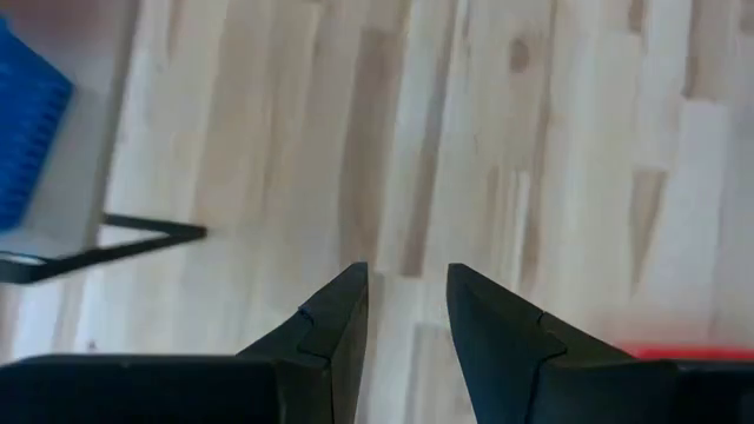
Depth-wise, along the approach, the blue basket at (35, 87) lies in front of the fingers by 4 inches.
To line the gripper up with the blue basket, it needs to move 7 inches left.
In the gripper's frame, the blue basket sits relative to its pointing line, up or down, at 2 inches up.
